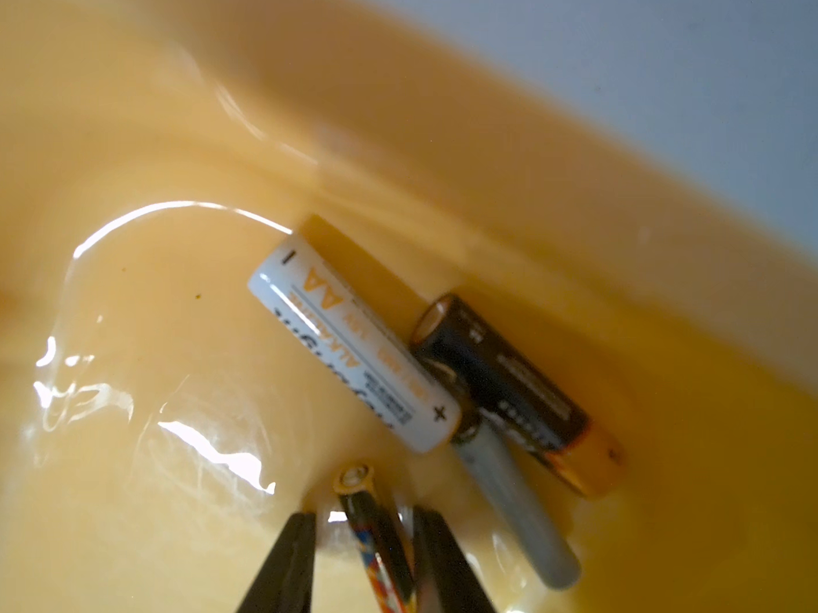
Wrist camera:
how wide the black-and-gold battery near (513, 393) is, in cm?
1.4 cm

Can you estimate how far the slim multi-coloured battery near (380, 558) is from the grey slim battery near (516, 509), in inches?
1.2 in

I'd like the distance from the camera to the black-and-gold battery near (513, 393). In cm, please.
7.4 cm

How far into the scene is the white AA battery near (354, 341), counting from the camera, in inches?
2.9 in

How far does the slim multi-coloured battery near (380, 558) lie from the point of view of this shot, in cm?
8.0 cm

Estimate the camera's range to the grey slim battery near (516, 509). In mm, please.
83 mm

